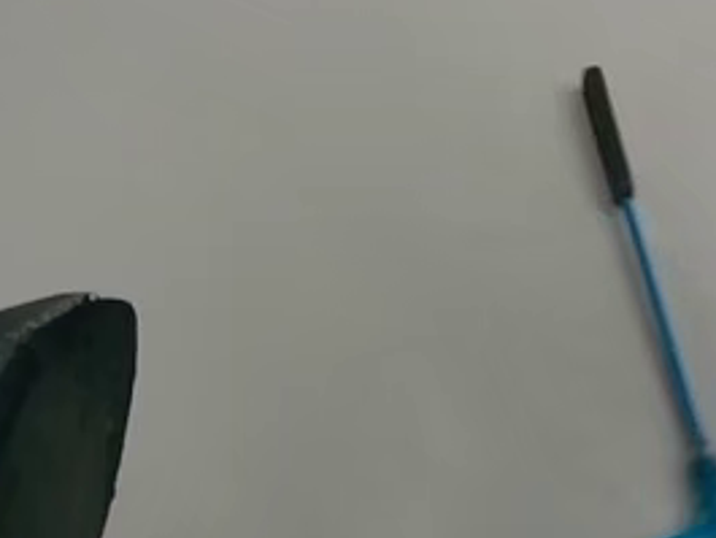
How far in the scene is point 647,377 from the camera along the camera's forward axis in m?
0.217

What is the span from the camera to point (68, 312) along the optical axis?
8.7cm

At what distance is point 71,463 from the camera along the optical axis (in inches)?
3.35

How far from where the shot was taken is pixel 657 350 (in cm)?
22.1

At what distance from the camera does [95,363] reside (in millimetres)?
92

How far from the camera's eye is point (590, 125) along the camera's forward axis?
27.1 centimetres

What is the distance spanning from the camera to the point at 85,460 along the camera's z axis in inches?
3.48

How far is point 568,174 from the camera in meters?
0.261
